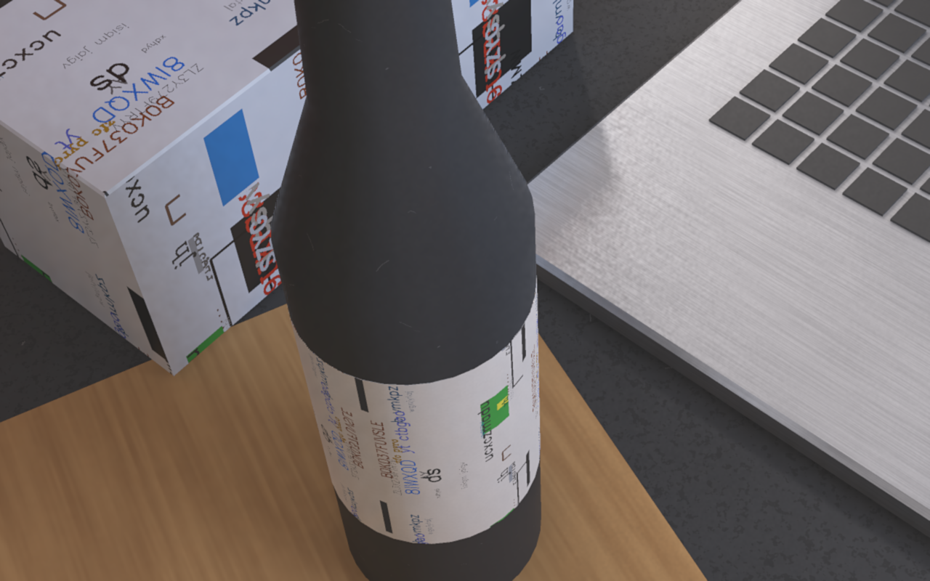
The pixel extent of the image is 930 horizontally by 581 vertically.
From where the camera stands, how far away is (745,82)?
1.675 feet

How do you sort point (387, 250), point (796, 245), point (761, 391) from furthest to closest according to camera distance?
point (796, 245) → point (761, 391) → point (387, 250)

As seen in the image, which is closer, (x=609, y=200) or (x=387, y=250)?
(x=387, y=250)

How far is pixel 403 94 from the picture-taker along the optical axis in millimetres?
258

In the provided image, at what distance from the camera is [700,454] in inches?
16.72

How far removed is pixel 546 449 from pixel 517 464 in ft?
0.24

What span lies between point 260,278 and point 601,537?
0.482ft

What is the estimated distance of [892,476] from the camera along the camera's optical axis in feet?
1.32

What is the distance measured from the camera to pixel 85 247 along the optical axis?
428 mm

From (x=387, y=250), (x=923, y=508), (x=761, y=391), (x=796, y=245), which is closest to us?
(x=387, y=250)

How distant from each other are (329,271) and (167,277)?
5.99 inches

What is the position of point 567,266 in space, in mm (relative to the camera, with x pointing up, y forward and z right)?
(8, 459, 35)

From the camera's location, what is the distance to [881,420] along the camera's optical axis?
41.5 centimetres

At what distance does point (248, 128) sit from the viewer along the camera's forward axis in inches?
16.50

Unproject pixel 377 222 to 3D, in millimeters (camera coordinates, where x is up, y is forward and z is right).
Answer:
(14, 276, -18)

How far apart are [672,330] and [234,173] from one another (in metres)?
0.15

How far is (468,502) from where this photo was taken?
352mm

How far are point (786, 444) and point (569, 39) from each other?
0.665 feet

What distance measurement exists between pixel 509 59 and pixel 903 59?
5.86 inches

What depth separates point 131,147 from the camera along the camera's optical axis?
396 millimetres

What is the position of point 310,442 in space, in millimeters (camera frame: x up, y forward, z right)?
(-49, 435, -49)

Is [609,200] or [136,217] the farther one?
[609,200]

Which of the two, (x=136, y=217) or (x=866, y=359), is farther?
(x=866, y=359)
